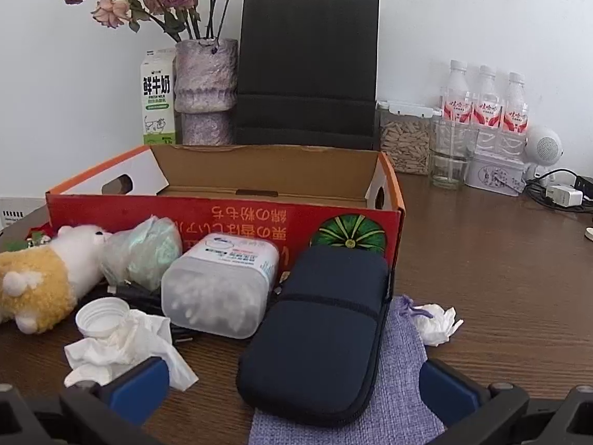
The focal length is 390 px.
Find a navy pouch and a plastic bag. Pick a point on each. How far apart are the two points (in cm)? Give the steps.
Navy pouch: at (310, 361), depth: about 19.5 cm
Plastic bag: at (140, 254), depth: about 26.1 cm
Offset across the image: about 13.2 cm
Depth offset = 26.1 - 19.5 = 6.6 cm
Straight-line distance = sqrt(offset across the image^2 + depth offset^2) = sqrt(13.2^2 + 6.6^2) = 14.8 cm
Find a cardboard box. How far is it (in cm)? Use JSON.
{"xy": [223, 181], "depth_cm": 51.6}
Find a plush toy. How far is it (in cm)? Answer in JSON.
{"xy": [37, 284], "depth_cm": 21.9}
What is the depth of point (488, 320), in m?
0.28
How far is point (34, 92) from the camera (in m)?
0.84
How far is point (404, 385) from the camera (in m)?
0.20
